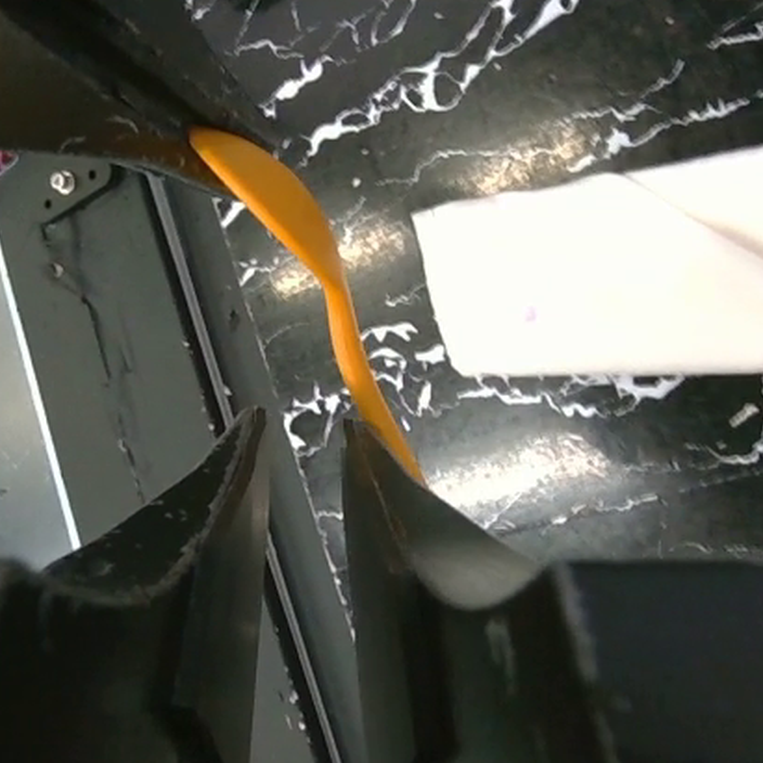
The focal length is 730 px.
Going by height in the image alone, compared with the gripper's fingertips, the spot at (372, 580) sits lower.
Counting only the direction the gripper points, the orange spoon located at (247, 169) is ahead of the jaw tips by 1.1 inches.
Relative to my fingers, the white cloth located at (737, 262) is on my right.
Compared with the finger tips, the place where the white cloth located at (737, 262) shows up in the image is higher.
